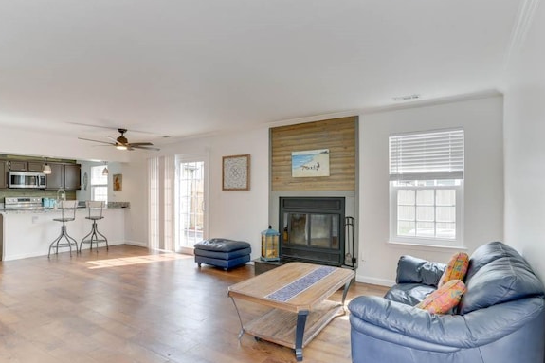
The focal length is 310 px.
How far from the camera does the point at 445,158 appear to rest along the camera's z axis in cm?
396

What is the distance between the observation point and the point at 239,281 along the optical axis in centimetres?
459

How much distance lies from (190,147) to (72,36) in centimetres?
422

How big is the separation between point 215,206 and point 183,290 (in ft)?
7.45

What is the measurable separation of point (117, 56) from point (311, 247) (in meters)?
3.63

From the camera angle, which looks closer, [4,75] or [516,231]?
[516,231]

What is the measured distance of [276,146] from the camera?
5383 millimetres

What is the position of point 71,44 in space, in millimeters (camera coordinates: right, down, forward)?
(-1581, -1080, 2510)

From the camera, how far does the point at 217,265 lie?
5.20 m

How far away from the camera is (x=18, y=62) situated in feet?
9.30

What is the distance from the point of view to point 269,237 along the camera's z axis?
5.10m

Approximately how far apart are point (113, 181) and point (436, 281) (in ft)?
26.0

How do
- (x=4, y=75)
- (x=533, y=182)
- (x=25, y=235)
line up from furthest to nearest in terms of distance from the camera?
1. (x=25, y=235)
2. (x=4, y=75)
3. (x=533, y=182)

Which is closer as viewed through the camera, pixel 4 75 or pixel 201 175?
pixel 4 75

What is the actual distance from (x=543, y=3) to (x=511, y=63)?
3.78 feet

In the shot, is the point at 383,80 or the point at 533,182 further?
the point at 383,80

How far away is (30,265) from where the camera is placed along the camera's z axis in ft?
17.7

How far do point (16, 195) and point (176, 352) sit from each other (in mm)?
8435

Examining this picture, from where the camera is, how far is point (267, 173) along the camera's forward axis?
5.47 metres

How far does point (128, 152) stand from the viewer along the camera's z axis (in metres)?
7.80

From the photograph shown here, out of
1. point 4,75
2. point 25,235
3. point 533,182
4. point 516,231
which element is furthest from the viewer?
point 25,235

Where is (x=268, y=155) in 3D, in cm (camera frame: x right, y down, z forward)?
(-7, -44, 547)

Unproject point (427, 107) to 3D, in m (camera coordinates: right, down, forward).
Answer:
(2.01, -0.95, 4.07)
